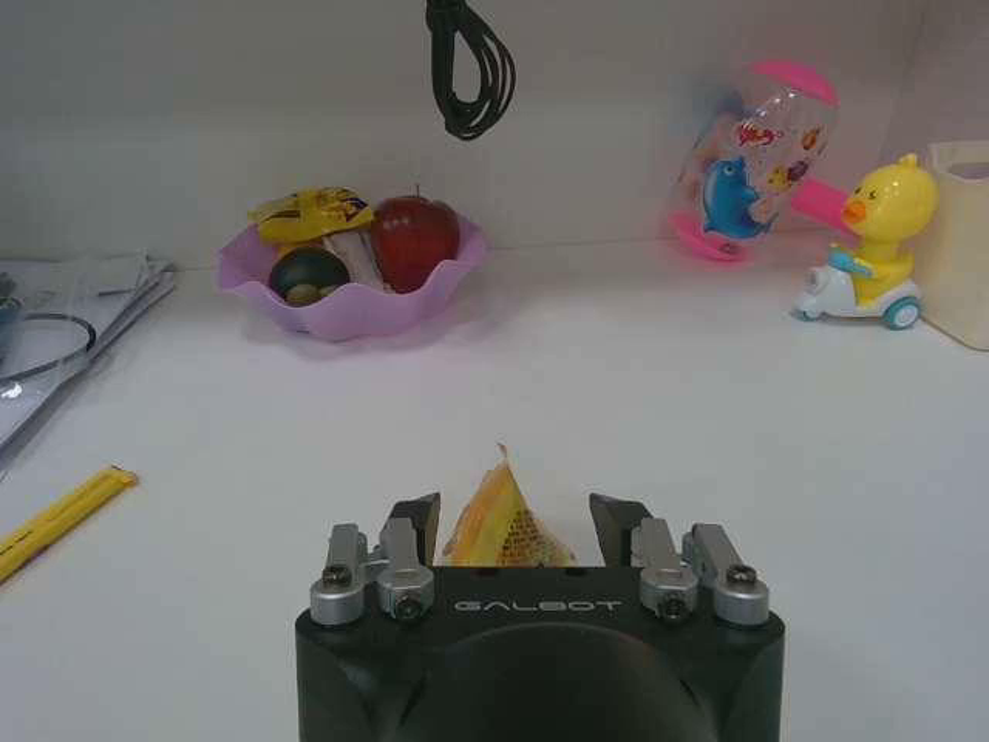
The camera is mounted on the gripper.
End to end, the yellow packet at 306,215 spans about 0.086 metres.
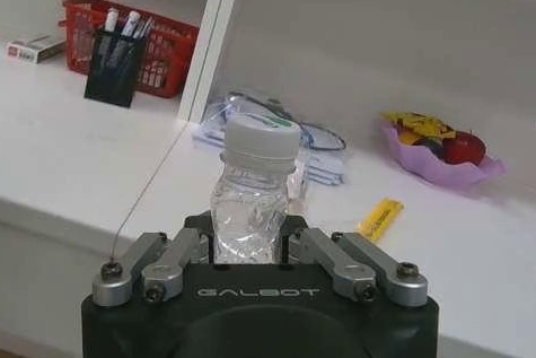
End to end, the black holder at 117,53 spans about 0.101 metres.
